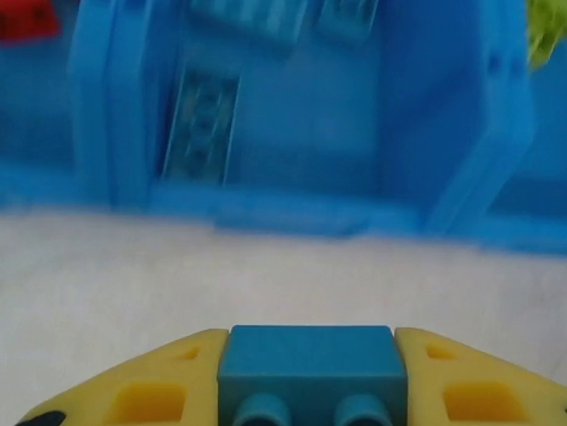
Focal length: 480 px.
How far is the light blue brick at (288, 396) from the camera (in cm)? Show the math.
Real size ≈ 2.8 cm
Edge pixels: (219, 396), (406, 396)
Apparent size = 406 - 219 = 187 px
Depth = focal length * real size / apparent size = 480 * 2.8 / 187 = 7.2 cm
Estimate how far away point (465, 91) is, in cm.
20.7
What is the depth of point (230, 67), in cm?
28.4
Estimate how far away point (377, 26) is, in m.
0.31
